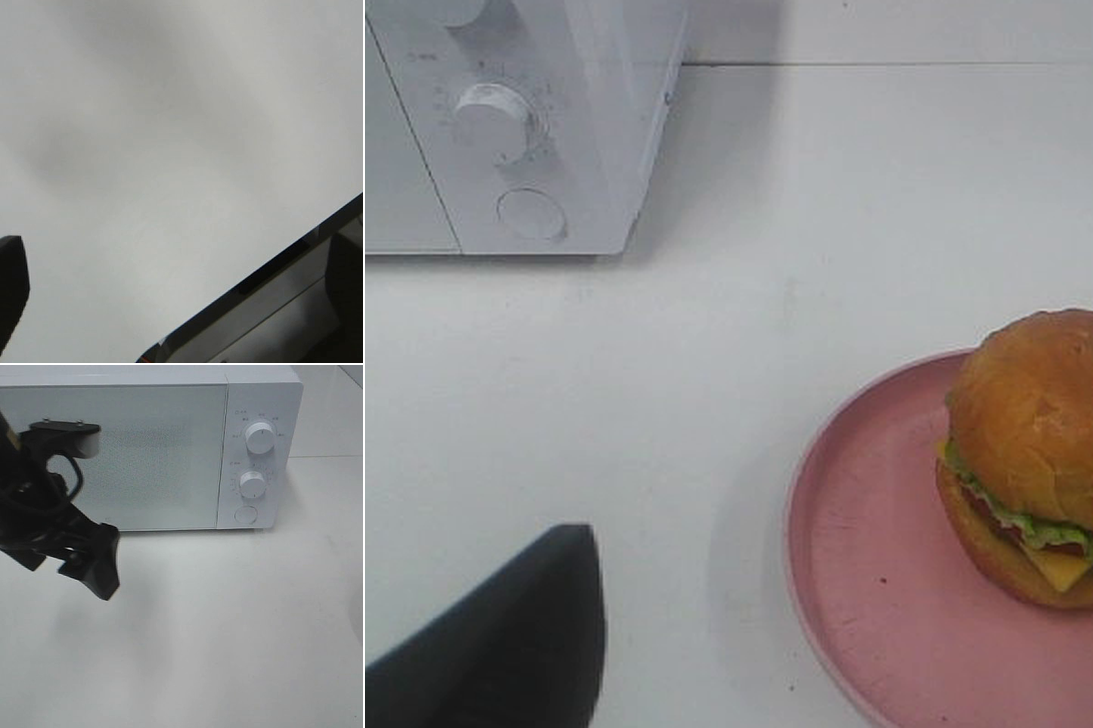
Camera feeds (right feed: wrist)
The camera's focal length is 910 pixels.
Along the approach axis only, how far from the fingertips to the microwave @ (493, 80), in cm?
36.3 centimetres
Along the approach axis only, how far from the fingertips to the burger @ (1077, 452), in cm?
20.0 centimetres
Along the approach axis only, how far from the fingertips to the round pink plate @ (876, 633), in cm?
21.3 centimetres
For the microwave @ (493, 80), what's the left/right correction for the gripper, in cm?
left 17.1 centimetres
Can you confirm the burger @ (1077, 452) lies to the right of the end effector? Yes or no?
yes
